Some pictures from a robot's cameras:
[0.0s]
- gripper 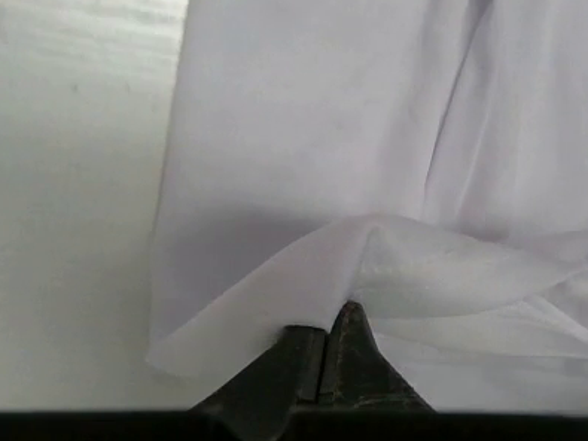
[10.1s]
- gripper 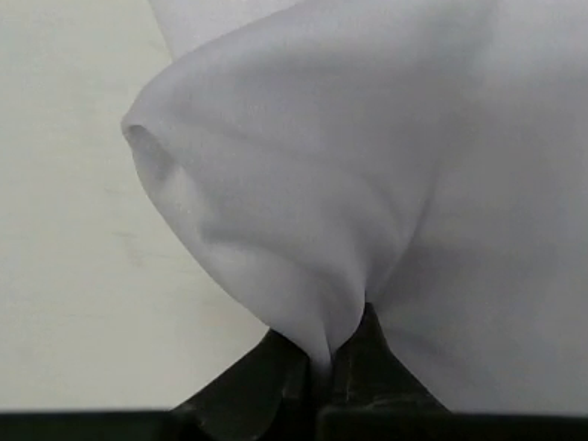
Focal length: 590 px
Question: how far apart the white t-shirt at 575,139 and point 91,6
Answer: 143 millimetres

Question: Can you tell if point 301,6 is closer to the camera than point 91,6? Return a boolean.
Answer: true

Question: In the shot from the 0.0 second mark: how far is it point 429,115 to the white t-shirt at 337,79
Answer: 45 millimetres

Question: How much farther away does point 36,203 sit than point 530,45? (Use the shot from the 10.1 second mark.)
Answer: 76 millimetres

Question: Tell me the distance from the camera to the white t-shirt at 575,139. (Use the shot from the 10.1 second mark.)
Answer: 134 millimetres

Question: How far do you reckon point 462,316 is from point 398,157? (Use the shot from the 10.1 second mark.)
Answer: 47 millimetres

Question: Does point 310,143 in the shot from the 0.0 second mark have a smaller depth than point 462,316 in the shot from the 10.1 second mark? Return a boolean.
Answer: false

